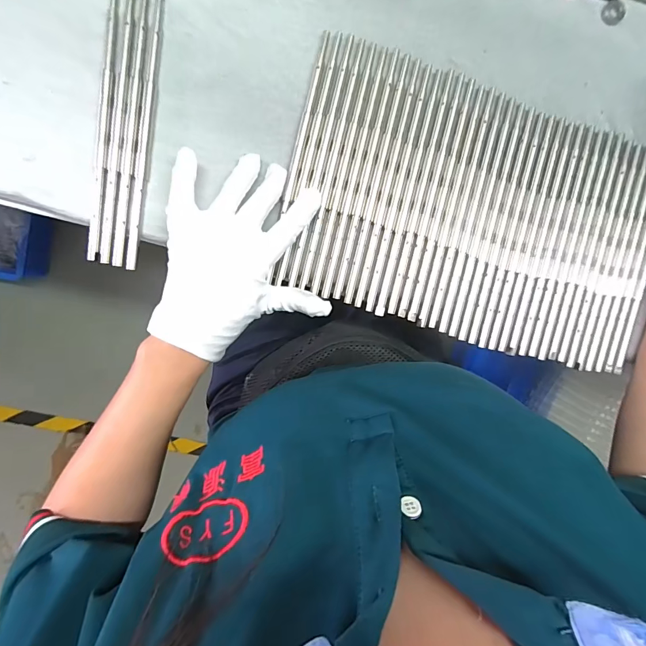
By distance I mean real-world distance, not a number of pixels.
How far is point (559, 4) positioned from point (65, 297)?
1.27m

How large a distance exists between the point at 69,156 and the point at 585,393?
2.718 feet

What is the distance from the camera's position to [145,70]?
288mm

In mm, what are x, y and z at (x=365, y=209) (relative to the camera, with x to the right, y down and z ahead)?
(36, -97, 317)

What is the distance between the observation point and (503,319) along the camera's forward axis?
33.9 cm

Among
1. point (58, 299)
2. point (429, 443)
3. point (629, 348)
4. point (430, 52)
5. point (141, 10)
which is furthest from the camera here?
point (58, 299)

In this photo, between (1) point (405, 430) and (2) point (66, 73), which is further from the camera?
(2) point (66, 73)

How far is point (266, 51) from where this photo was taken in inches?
11.87

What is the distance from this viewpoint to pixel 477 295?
0.33 meters

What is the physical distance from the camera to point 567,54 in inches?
12.73

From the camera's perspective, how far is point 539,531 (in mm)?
175

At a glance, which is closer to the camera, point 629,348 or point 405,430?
point 405,430

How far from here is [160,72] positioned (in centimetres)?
29.1

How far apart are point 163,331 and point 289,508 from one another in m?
0.17

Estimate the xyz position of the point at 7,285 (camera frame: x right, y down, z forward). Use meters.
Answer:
(-0.858, -0.102, 1.025)

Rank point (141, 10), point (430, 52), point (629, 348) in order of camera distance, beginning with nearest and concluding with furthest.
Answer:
point (141, 10)
point (430, 52)
point (629, 348)

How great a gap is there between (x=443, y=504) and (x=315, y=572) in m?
0.07

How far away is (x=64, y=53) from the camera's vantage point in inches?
11.33

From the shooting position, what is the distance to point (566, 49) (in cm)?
32.3

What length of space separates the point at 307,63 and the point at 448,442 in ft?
1.00

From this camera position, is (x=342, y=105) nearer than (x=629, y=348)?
Yes

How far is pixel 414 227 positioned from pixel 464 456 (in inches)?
7.68

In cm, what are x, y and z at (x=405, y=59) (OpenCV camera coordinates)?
(7.0, -22.3, 31.1)
